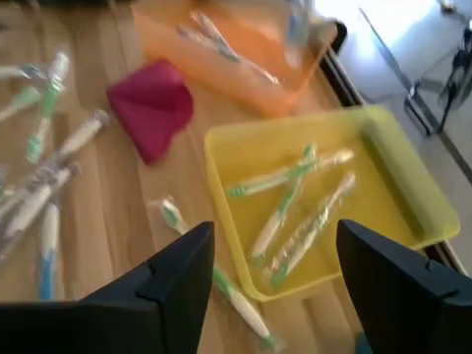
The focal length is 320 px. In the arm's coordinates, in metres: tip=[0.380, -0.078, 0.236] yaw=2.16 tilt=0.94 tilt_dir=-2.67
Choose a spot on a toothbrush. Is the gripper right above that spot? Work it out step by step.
Toothbrush: pixel (60, 67)
Where the gripper would land: (222, 326)
Error right in the picture ≈ -0.233 m
Error up in the picture ≈ 0.304 m
Picture right, in the arm's axes = (cos(yaw), sin(yaw)) = (cos(2.16), sin(2.16)) = (-0.556, 0.831)
Picture up, in the arm's axes = (-sin(yaw), cos(yaw)) = (-0.831, -0.556)
Move = error right × picture right + error up × picture up = -0.233 × (-0.556, 0.831) + 0.304 × (-0.831, -0.556) = (-0.123, -0.363) m
Goal = tip + move = (0.380, -0.078) + (-0.123, -0.363) = (0.257, -0.441) m
Length of the move = √((-0.123)² + (-0.363)²) = 0.383 m
Lined up (within 0.02 m)? 0.383 ≥ 0.02, so no
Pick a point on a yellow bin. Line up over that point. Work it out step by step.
Yellow bin: pixel (396, 203)
Where the gripper would land: (222, 326)
Error right in the picture ≈ 0.226 m
Error up in the picture ≈ 0.156 m
Picture right, in the arm's axes = (cos(yaw), sin(yaw)) = (cos(2.16), sin(2.16)) = (-0.556, 0.831)
Picture up, in the arm's axes = (-sin(yaw), cos(yaw)) = (-0.831, -0.556)
Move = error right × picture right + error up × picture up = 0.226 × (-0.556, 0.831) + 0.156 × (-0.831, -0.556) = (-0.255, 0.101) m
Goal = tip + move = (0.380, -0.078) + (-0.255, 0.101) = (0.125, 0.023) m
Length of the move = √((-0.255)² + 0.101²) = 0.274 m
Lined up before moving (within 0.02 m)? 0.274 ≥ 0.02, so no
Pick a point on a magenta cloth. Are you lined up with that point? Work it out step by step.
Magenta cloth: pixel (149, 98)
Where the gripper would land: (222, 326)
Error right in the picture ≈ -0.109 m
Error up in the picture ≈ 0.259 m
Picture right, in the arm's axes = (cos(yaw), sin(yaw)) = (cos(2.16), sin(2.16)) = (-0.556, 0.831)
Picture up, in the arm's axes = (-sin(yaw), cos(yaw)) = (-0.831, -0.556)
Move = error right × picture right + error up × picture up = -0.109 × (-0.556, 0.831) + 0.259 × (-0.831, -0.556) = (-0.155, -0.235) m
Goal = tip + move = (0.380, -0.078) + (-0.155, -0.235) = (0.225, -0.313) m
Length of the move = √((-0.155)² + (-0.235)²) = 0.282 m
Lined up (within 0.02 m)? 0.282 ≥ 0.02, so no
